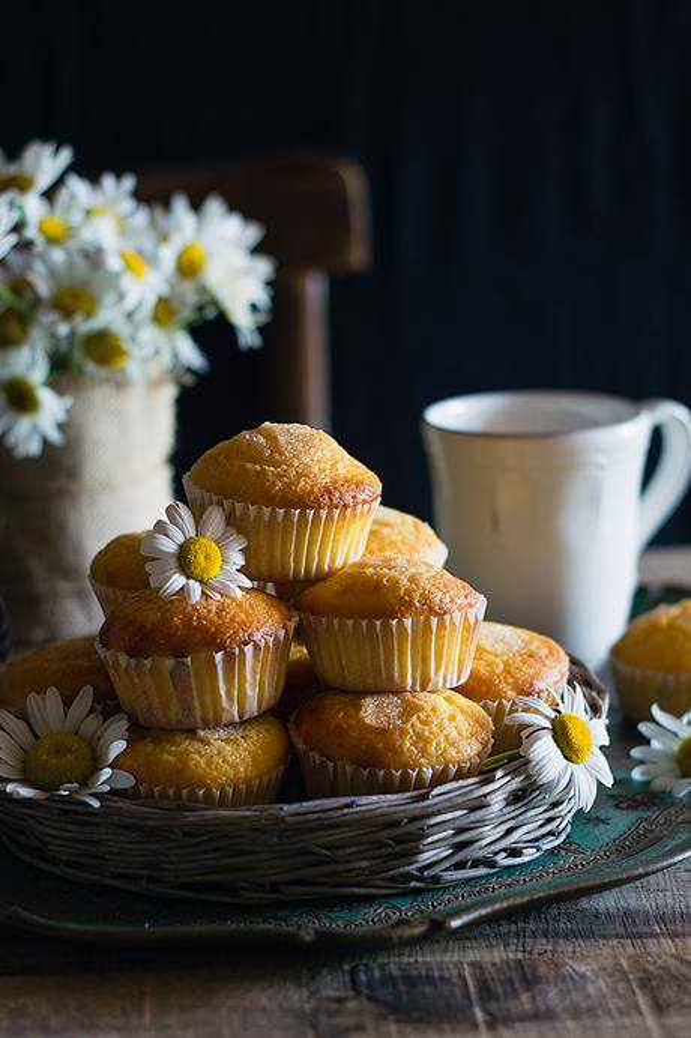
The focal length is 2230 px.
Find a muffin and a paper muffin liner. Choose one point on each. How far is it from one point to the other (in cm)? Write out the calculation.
Muffin: at (388, 741), depth ≈ 76.0 cm
Paper muffin liner: at (202, 684), depth ≈ 76.5 cm
Gap in the image plane ≈ 6.7 cm
Depth gap = 76.5 − 76.0 = 0.5 cm
Straight-line distance = √(gap in the image plane² + depth gap²) = √(6.7² + 0.5²) = 6.7 cm
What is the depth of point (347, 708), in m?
0.78
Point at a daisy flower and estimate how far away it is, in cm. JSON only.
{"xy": [564, 745], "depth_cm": 77.9}
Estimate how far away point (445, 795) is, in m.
0.75
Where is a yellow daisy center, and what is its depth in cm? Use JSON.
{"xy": [59, 760], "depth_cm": 76.5}
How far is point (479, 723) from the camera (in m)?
0.78
